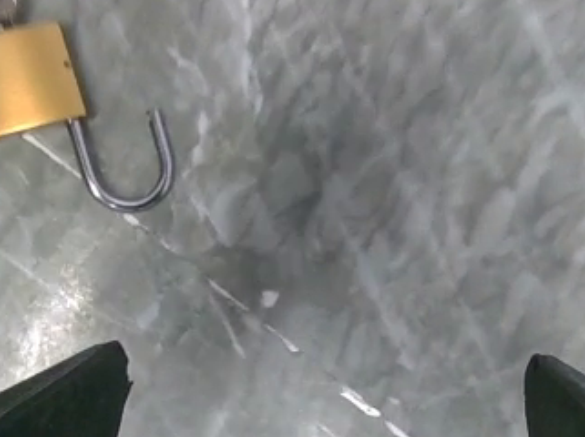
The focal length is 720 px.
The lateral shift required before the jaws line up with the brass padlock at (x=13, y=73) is 4.1 inches to the left.
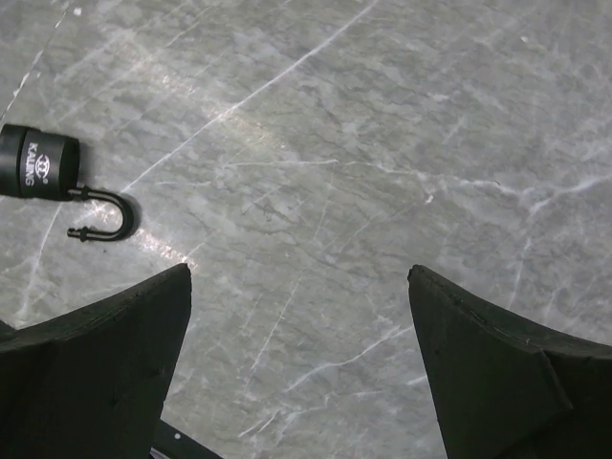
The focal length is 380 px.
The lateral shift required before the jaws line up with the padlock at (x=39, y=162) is 8.1 inches to the left.
